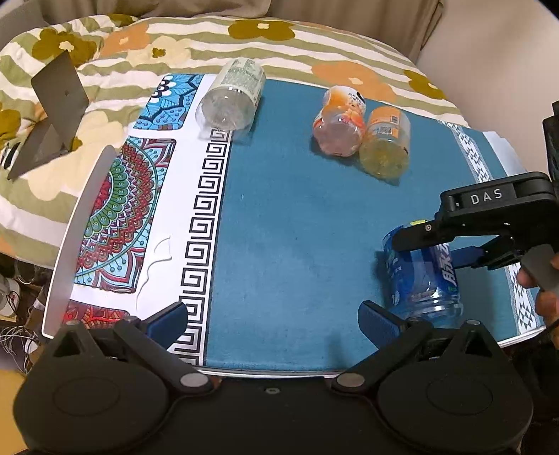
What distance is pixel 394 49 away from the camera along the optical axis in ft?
3.411

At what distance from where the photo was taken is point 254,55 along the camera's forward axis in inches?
29.67

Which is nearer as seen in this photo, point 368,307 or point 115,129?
point 368,307

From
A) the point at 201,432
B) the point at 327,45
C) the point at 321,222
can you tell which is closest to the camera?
the point at 201,432

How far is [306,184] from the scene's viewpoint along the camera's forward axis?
0.930 ft

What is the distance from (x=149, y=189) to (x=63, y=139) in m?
0.473

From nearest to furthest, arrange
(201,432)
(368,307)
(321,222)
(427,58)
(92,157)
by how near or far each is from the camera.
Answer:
(201,432), (368,307), (321,222), (92,157), (427,58)

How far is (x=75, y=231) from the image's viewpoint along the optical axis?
7.37 inches

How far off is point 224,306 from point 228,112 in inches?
8.29

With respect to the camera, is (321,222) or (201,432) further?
(321,222)

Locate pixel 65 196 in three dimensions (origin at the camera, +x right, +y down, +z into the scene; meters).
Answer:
(-0.473, -0.078, 0.441)

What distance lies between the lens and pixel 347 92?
0.289m

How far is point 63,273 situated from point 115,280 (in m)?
0.051

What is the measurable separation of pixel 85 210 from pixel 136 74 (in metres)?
0.710

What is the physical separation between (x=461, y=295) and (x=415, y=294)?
0.391 feet

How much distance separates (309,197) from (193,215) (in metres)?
0.119

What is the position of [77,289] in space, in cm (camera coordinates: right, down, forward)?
(-17.6, 5.1, 17.7)

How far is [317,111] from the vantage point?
0.352m

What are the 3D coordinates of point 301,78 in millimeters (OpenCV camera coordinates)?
(68, -454, 712)

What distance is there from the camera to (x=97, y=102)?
23.14 inches

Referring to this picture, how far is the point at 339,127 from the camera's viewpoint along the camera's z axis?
272 mm

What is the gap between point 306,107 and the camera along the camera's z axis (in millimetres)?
353

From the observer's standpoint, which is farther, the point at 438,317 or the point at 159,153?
the point at 159,153
